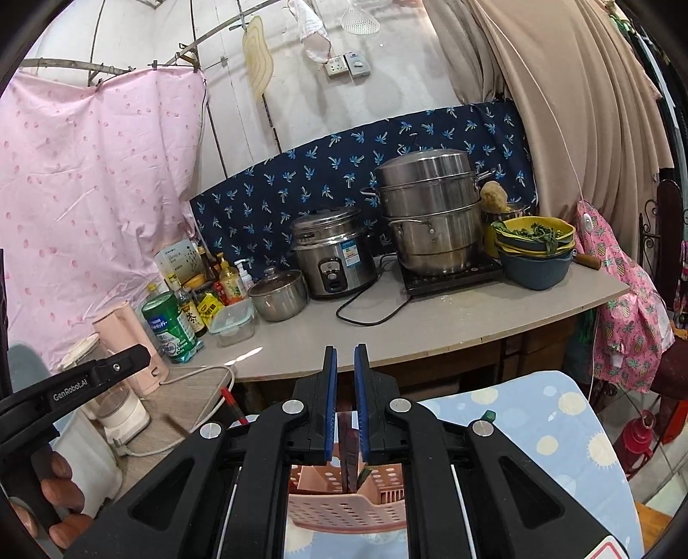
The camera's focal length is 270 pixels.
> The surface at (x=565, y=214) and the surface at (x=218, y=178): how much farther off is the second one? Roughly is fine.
Roughly 33 centimeters.
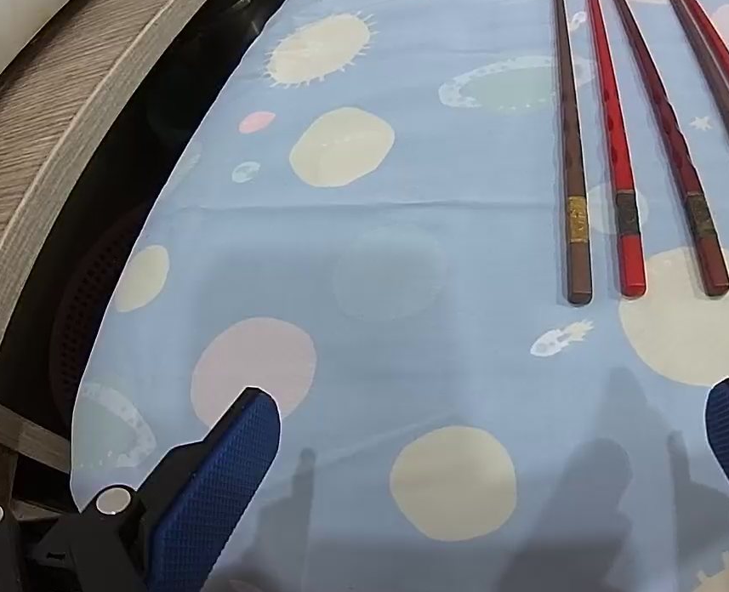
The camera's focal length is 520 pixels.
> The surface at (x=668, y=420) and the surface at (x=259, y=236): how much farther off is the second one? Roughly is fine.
Roughly 9 centimeters.
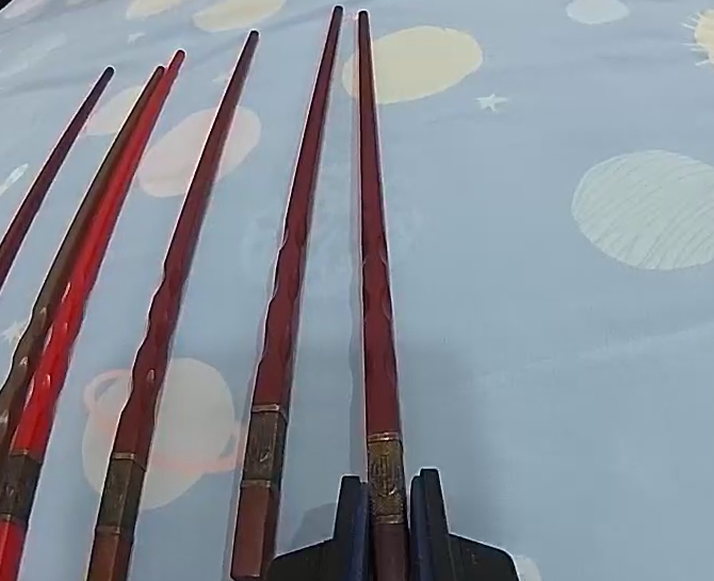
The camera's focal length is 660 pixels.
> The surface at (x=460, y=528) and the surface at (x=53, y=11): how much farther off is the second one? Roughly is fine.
Roughly 29 centimeters.
